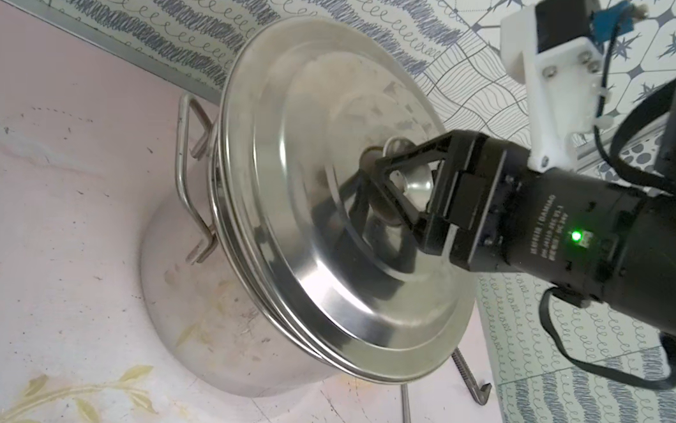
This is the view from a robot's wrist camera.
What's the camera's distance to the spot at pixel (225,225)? 256 millimeters
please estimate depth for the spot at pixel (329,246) 279 millimeters
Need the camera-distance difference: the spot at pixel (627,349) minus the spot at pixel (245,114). 414 millimeters
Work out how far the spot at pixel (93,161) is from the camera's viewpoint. 444 millimeters
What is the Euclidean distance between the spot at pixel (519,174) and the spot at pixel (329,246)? 120 millimeters
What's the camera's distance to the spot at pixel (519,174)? 232 millimeters
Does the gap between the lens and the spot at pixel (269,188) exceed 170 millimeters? yep
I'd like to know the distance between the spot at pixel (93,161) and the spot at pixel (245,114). 259 millimeters
